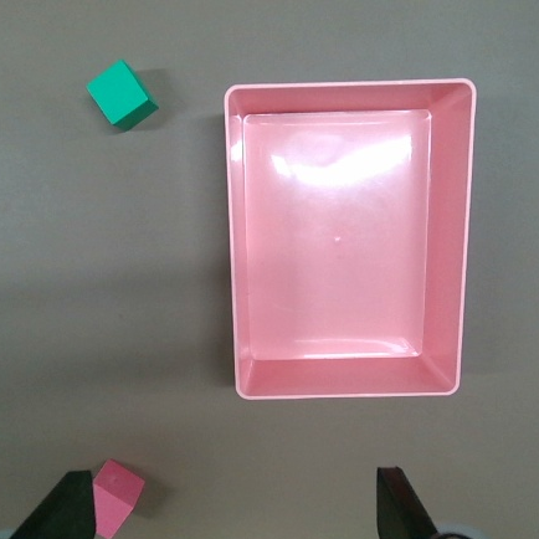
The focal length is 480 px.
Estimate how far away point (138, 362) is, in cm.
61.8
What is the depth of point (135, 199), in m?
0.575
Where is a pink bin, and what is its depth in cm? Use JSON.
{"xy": [352, 173], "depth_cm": 56.5}
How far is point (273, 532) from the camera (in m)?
0.668
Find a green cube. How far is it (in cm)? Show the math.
Pixel: (119, 93)
Edge pixels: (103, 111), (141, 82)
Size in pixels = √((141 - 103)² + (111 - 82)²) = 48 px
True size ≈ 5.0 cm
Distance = focal length · true size / size in pixels = 480 · 5.0 / 48 = 50.0 cm
